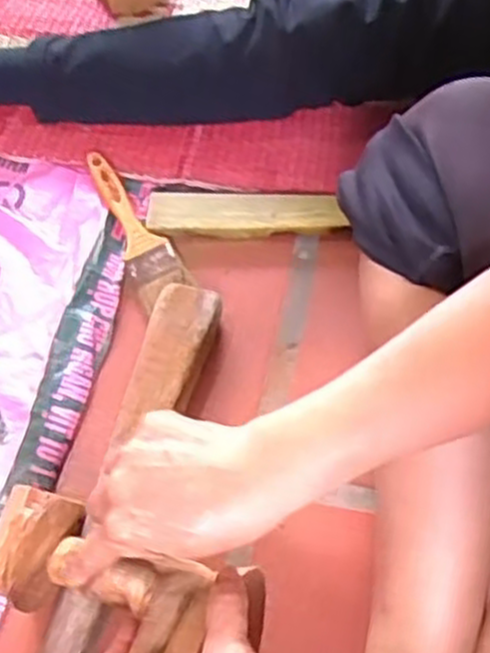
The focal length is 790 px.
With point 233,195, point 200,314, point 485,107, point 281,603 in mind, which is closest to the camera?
point 485,107

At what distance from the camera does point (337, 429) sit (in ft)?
1.390

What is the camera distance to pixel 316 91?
71.8 centimetres

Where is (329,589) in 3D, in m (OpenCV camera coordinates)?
(0.061, 0.187, 0.569)

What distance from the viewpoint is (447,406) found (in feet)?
1.333

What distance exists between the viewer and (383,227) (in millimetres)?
471

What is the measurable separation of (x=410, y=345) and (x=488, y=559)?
158 mm

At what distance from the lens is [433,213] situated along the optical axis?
0.458m

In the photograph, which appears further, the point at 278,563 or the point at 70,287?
the point at 70,287

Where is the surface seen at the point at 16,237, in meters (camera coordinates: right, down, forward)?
(-0.205, -0.081, 0.726)

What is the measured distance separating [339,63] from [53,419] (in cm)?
39.1

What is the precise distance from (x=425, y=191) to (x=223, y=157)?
1.052 feet

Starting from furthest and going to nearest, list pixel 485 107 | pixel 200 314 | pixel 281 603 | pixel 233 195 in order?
1. pixel 233 195
2. pixel 200 314
3. pixel 281 603
4. pixel 485 107

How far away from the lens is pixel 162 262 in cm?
69.6

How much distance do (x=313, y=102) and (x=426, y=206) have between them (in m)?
0.307

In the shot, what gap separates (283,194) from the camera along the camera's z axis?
0.721 m

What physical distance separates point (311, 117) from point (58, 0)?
328 mm

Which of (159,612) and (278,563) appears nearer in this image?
(159,612)

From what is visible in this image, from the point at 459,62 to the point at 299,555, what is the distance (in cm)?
44.2

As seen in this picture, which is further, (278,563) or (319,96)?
(319,96)

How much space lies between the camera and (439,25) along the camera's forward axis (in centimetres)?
65.7

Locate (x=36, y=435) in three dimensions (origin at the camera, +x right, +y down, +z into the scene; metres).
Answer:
(-0.162, 0.085, 0.636)

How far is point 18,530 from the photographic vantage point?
536mm
